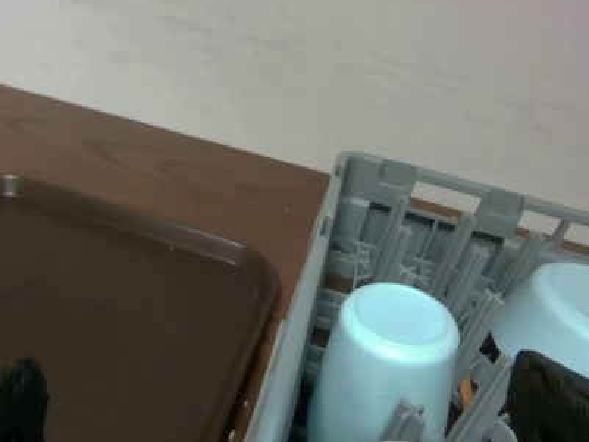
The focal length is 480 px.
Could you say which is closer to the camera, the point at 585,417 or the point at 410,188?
the point at 585,417

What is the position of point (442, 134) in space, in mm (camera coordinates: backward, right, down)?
(-569, 173, -102)

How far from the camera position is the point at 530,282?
1.003ft

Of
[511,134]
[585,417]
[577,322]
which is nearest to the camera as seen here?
[585,417]

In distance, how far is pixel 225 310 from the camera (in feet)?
1.167

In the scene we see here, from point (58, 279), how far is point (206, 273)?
11.2 centimetres

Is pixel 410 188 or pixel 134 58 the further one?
pixel 134 58

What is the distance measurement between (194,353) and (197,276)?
8.0cm

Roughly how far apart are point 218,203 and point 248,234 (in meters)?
0.060

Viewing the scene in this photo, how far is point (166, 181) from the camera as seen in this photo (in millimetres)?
509

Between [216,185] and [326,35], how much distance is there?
21.3cm

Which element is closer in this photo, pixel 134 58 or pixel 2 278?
pixel 2 278

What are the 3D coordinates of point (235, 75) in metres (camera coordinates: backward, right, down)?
(-0.583, -0.073, -0.179)

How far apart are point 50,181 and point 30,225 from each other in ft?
0.270

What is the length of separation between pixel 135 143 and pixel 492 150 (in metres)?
0.424

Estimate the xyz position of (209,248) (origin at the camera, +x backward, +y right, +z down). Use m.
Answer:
(-0.406, -0.074, 0.024)

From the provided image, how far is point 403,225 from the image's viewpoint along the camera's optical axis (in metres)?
0.412

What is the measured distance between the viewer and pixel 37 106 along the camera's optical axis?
1.982ft

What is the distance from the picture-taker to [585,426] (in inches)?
2.90

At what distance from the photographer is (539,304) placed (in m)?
0.289

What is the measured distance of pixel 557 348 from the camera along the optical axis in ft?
0.890

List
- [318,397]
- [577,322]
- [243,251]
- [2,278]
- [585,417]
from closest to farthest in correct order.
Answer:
[585,417], [318,397], [577,322], [2,278], [243,251]

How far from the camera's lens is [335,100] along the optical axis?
1.885ft
